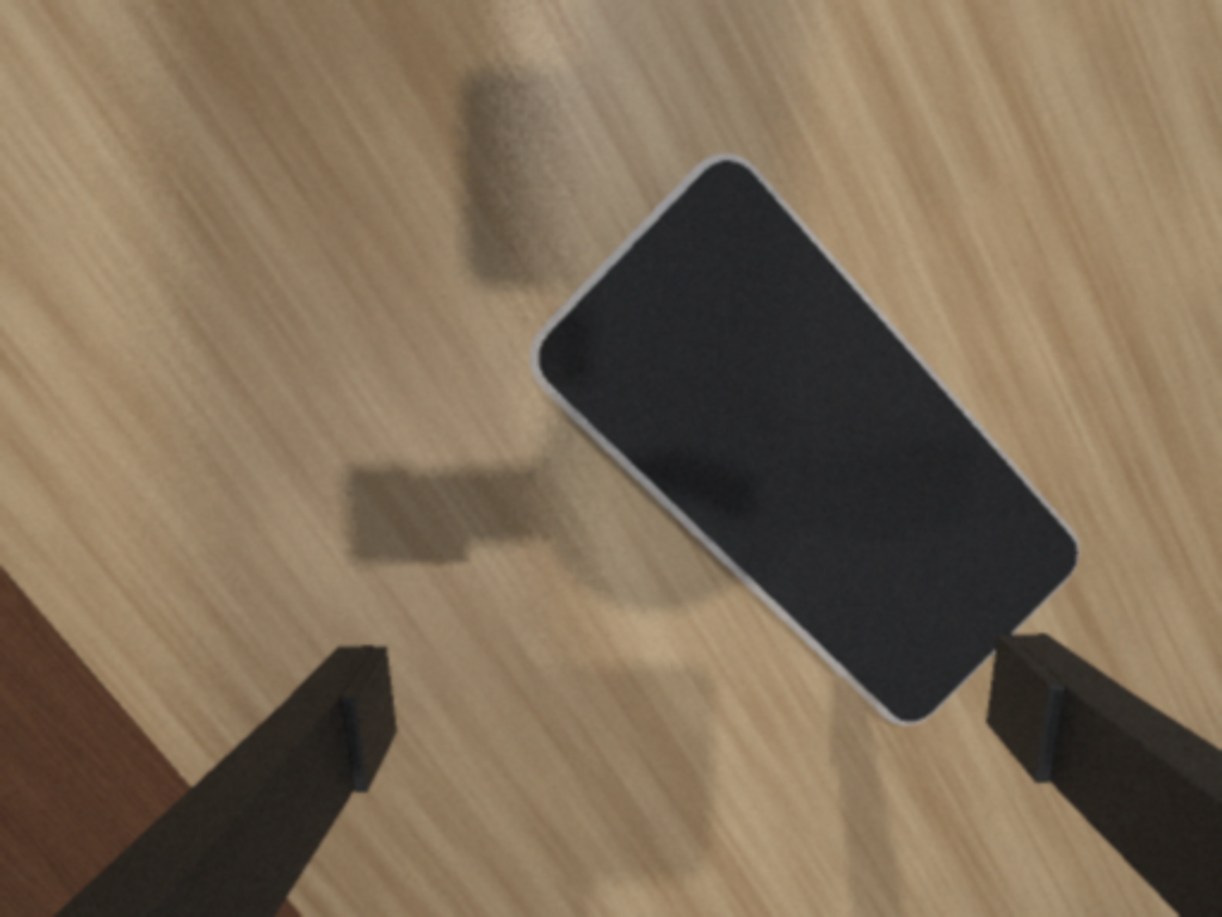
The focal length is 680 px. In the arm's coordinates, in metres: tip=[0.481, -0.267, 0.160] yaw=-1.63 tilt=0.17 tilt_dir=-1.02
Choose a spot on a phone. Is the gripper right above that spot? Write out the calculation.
Phone: pixel (805, 440)
Spot straight below the gripper: (626, 555)
Offset right in the image ~ 0.047 m
Offset up in the image ~ 0.031 m
Image right, in the arm's axes = (cos(yaw), sin(yaw)) = (cos(-1.63), sin(-1.63)) = (-0.059, -0.998)
Image up, in the arm's axes = (-sin(yaw), cos(yaw)) = (0.998, -0.059)
Move = offset right * image right + offset up * image up = 0.047 * (-0.059, -0.998) + 0.031 * (0.998, -0.059) = (0.028, -0.049) m
Target = tip + move = (0.481, -0.267) + (0.028, -0.049) = (0.509, -0.316) m
Distance to move = sqrt(0.028**2 + (-0.049)**2) = 0.056 m
Lined up (within 0.02 m)? 0.056 >= 0.02, so no
